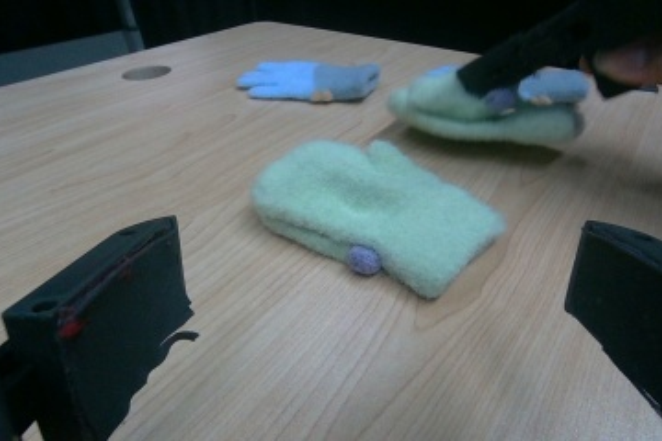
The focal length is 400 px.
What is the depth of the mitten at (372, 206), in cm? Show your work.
Physical size ≈ 10.7 cm
Opposite edges: (276, 161), (477, 256)
Size in the image = √((477 − 276)² + (256 − 161)²) = 222 px
Depth = focal length × physical size ÷ size in the image = 400 × 10.7 ÷ 222 = 19.3 cm
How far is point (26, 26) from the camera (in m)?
1.382
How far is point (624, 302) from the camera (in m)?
0.074
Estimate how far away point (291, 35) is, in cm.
53.4
